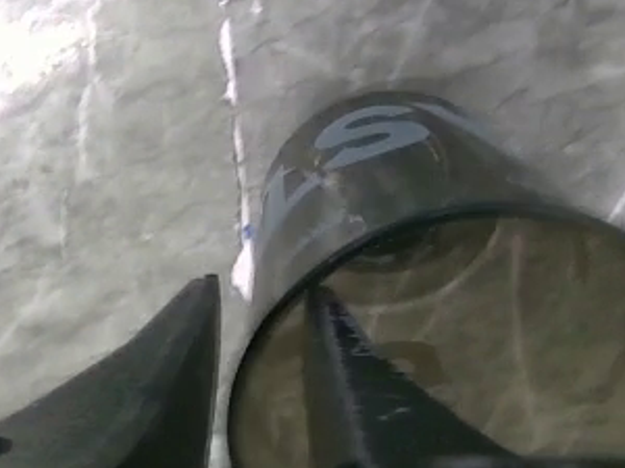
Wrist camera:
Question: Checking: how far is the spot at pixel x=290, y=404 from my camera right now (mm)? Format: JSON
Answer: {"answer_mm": 167}

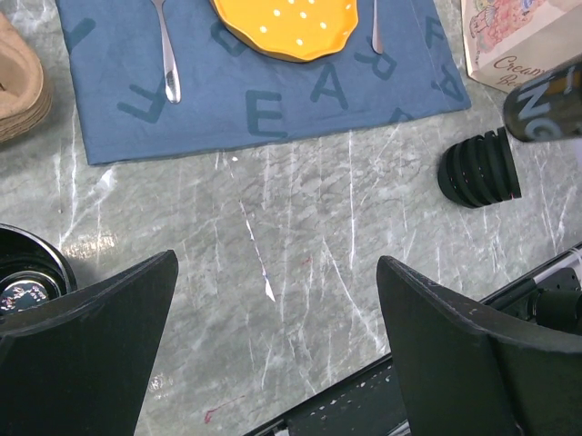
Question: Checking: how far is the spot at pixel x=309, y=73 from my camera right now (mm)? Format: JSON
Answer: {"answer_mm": 421}

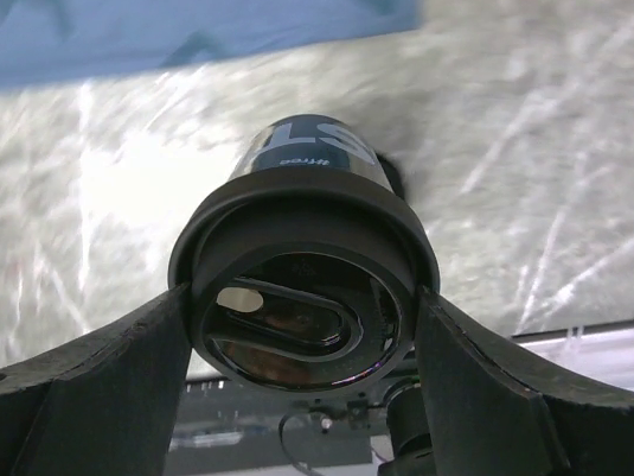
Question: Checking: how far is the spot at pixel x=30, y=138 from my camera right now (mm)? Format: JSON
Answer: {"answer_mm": 326}

